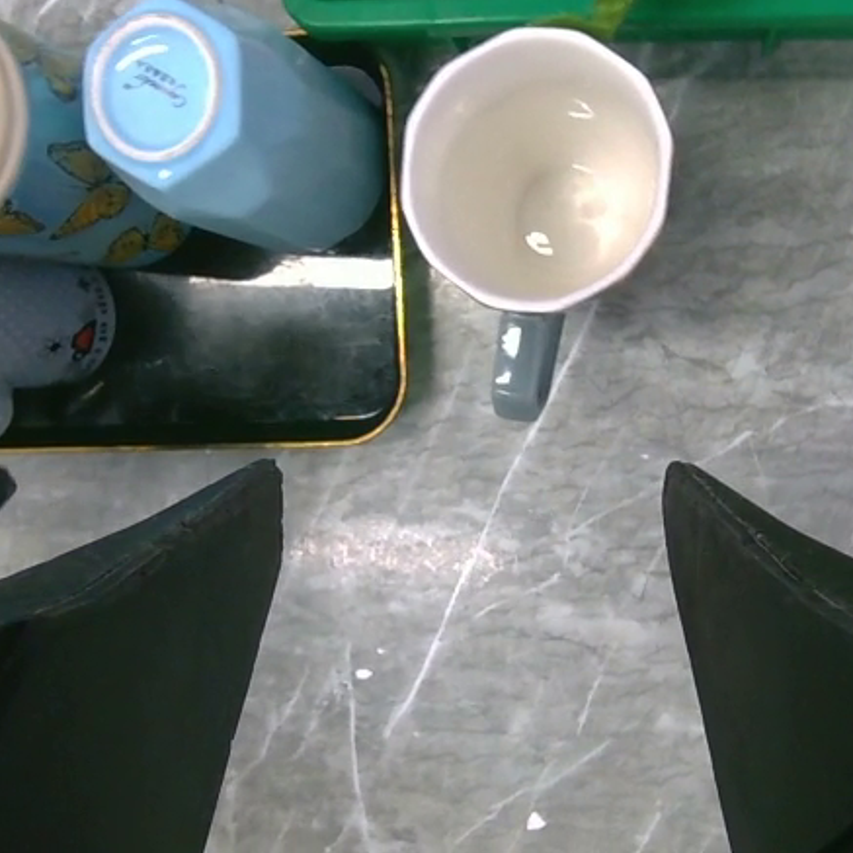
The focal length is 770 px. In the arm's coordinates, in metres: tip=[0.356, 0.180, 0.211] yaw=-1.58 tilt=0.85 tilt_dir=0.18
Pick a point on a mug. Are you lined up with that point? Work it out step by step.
Mug: pixel (537, 135)
Going straight down, the gripper lands at: (582, 407)
Gap right in the image ≈ -0.011 m
Gap up in the image ≈ 0.105 m
Image right, in the arm's axes = (cos(yaw), sin(yaw)) = (cos(-1.58), sin(-1.58)) = (-0.009, -1.000)
Image up, in the arm's axes = (-sin(yaw), cos(yaw)) = (1.000, -0.009)
Move = gap right * image right + gap up * image up = -0.011 * (-0.009, -1.000) + 0.105 * (1.000, -0.009) = (0.105, 0.010) m
Goal = tip + move = (0.356, 0.180) + (0.105, 0.010) = (0.461, 0.190) m
Distance to move = sqrt(0.105^2 + 0.010^2) = 0.105 m
Lined up (within 0.02 m)? 0.105 >= 0.02, so no
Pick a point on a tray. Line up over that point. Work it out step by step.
Tray: pixel (246, 346)
Going straight down, the gripper lands at: (582, 407)
Gap right in the image ≈ -0.160 m
Gap up in the image ≈ 0.027 m
Image right, in the arm's axes = (cos(yaw), sin(yaw)) = (cos(-1.58), sin(-1.58)) = (-0.009, -1.000)
Image up, in the arm's axes = (-sin(yaw), cos(yaw)) = (1.000, -0.009)
Move = gap right * image right + gap up * image up = -0.160 * (-0.009, -1.000) + 0.027 * (1.000, -0.009) = (0.028, 0.160) m
Goal = tip + move = (0.356, 0.180) + (0.028, 0.160) = (0.384, 0.340) m
Distance to move = sqrt(0.028^2 + 0.160^2) = 0.162 m
Lined up to begin with (within 0.02 m)? 0.162 >= 0.02, so no
